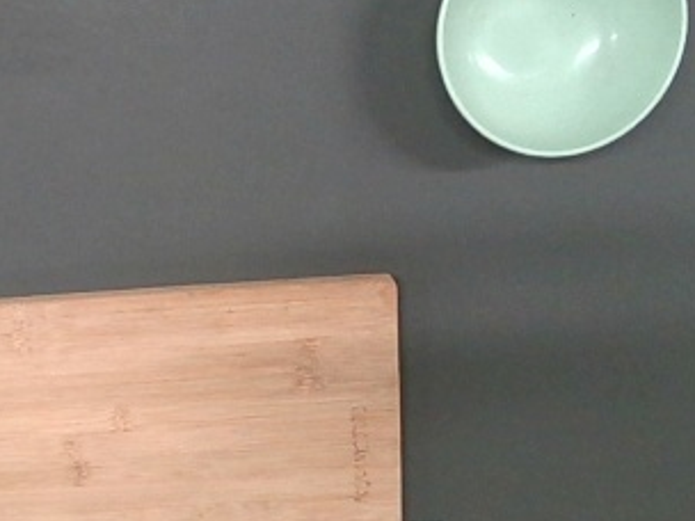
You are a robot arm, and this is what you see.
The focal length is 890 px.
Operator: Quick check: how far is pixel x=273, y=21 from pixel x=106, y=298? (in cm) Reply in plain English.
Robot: I'd say 19.9 centimeters.
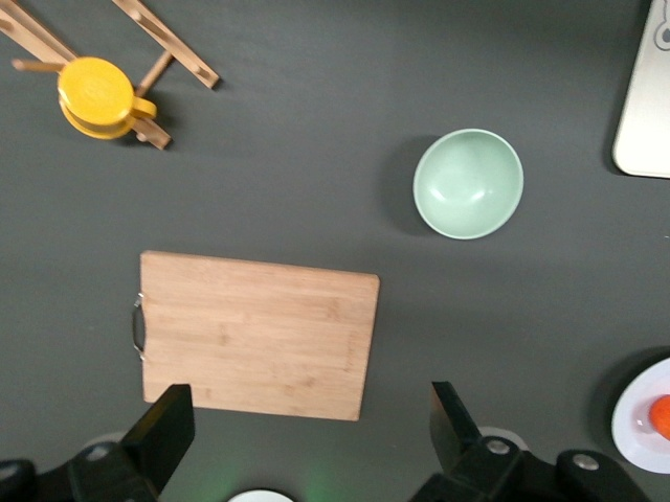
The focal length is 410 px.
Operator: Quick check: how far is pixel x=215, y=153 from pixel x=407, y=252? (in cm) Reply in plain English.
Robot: I'd say 29.5 centimeters.
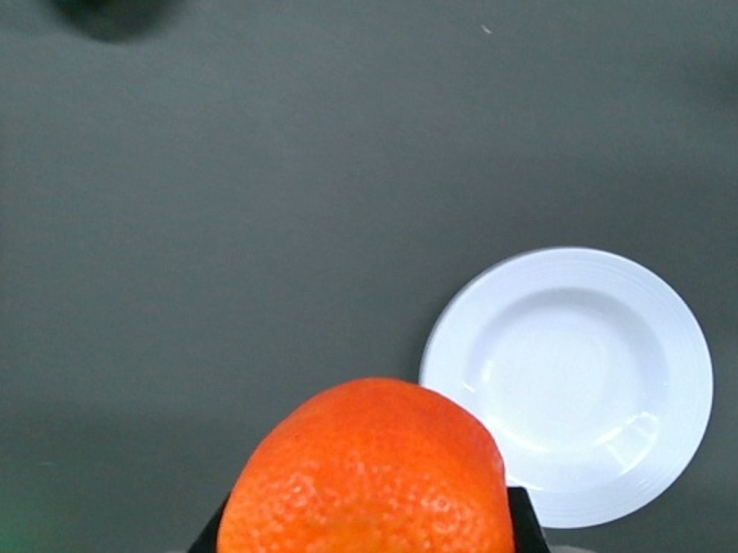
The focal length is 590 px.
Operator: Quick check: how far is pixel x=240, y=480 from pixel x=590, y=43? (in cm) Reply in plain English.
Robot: I'd say 44.0 centimeters.
